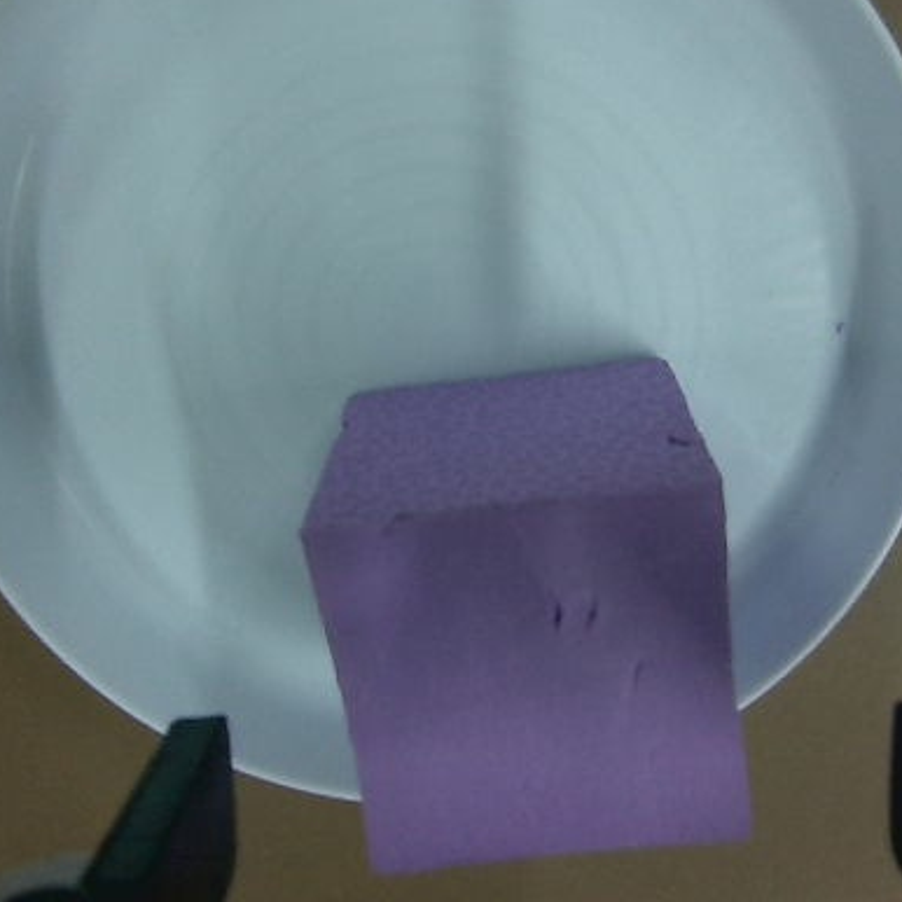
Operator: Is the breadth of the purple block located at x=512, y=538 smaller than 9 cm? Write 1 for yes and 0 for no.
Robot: 1
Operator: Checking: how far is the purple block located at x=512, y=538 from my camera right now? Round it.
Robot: 7 in
